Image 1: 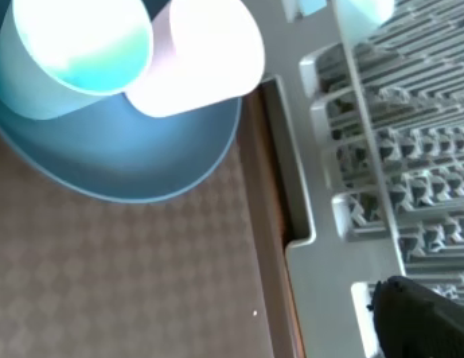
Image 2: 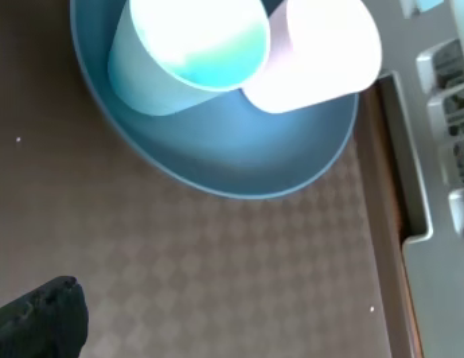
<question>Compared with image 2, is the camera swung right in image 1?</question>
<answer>Yes</answer>
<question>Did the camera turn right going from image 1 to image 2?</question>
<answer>No</answer>
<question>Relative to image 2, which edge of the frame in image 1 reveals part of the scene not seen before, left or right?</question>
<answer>Right</answer>
